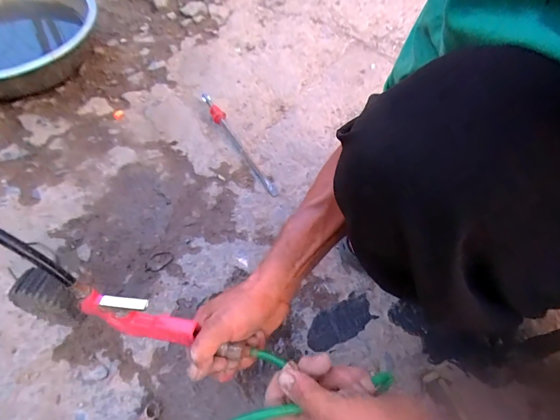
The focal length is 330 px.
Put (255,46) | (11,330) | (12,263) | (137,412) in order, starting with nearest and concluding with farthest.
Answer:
(137,412) < (11,330) < (12,263) < (255,46)

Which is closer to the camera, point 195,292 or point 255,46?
point 195,292

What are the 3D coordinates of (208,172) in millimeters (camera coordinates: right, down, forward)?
(-134, -70, 620)

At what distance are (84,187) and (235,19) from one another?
0.61 metres

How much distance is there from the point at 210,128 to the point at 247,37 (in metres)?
0.33

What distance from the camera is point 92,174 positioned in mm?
606

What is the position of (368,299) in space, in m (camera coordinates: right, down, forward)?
(0.135, 0.137, 0.503)

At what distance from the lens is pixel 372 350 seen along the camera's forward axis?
46.2 centimetres

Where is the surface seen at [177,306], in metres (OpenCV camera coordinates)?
(-0.148, 0.140, 0.478)

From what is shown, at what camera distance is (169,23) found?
2.977ft

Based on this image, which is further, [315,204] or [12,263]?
[12,263]

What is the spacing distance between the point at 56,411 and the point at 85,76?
2.179 ft

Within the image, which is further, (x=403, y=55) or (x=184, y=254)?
(x=184, y=254)

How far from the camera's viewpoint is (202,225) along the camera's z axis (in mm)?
560

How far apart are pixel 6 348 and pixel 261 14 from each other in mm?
902

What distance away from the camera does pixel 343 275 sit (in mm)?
526

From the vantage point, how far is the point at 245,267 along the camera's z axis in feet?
1.71

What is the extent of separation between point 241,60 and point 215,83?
0.10 m

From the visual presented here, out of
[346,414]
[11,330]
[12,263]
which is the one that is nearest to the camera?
[346,414]

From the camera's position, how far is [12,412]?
15.84 inches

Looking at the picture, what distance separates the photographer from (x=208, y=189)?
0.60 metres

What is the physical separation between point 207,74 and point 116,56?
0.23m

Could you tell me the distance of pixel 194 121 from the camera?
0.69 m
